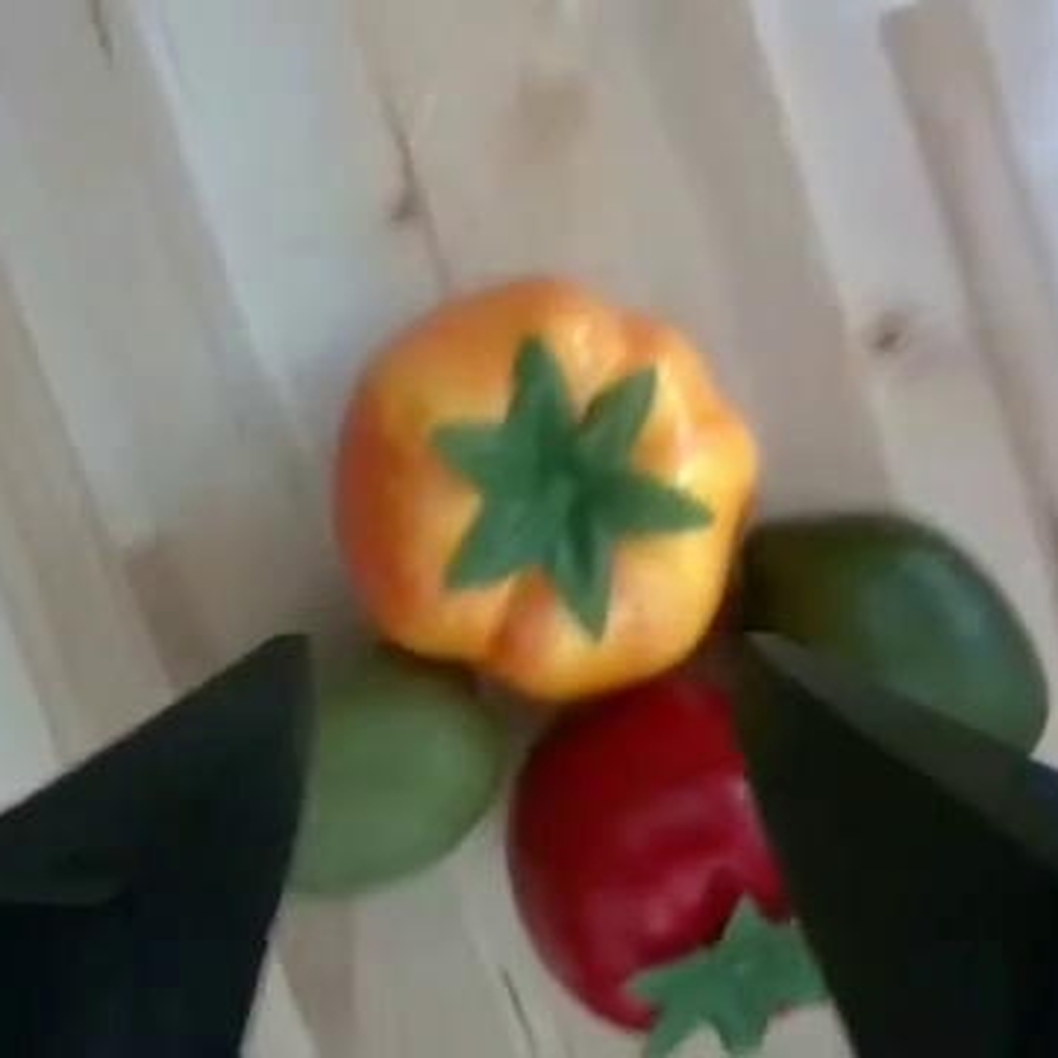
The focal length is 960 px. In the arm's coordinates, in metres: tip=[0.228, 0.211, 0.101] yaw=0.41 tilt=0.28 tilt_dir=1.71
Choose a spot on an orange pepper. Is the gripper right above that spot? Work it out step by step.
Orange pepper: at (545, 483)
Where the gripper would land: (495, 602)
Offset right in the picture ~ 0.008 m
Offset up in the picture ~ 0.021 m
Picture right, in the arm's axes = (cos(yaw), sin(yaw)) = (cos(0.41), sin(0.41)) = (0.917, 0.399)
Picture up, in the arm's axes = (-sin(yaw), cos(yaw)) = (-0.399, 0.917)
Move = offset right * picture right + offset up * picture up = 0.008 * (0.917, 0.399) + 0.021 * (-0.399, 0.917) = (-0.001, 0.022) m
New position = tip + move = (0.228, 0.211) + (-0.001, 0.022) = (0.227, 0.233) m
Distance to move = sqrt((-0.001)**2 + 0.022**2) = 0.022 m
Lined up (within 0.02 m)? 0.022 >= 0.02, so no
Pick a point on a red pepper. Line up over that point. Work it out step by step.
Red pepper: at (642, 853)
Where the gripper would land: (495, 602)
Offset right in the picture ~ 0.028 m
Offset up in the picture ~ -0.047 m
Picture right, in the arm's axes = (cos(yaw), sin(yaw)) = (cos(0.41), sin(0.41)) = (0.917, 0.399)
Picture up, in the arm's axes = (-sin(yaw), cos(yaw)) = (-0.399, 0.917)
Move = offset right * picture right + offset up * picture up = 0.028 * (0.917, 0.399) + (-0.047) * (-0.399, 0.917) = (0.044, -0.032) m
New position = tip + move = (0.228, 0.211) + (0.044, -0.032) = (0.272, 0.179) m
Distance to move = sqrt(0.044**2 + (-0.032)**2) = 0.054 m
Lined up before moving (within 0.02 m)? 0.054 >= 0.02, so no
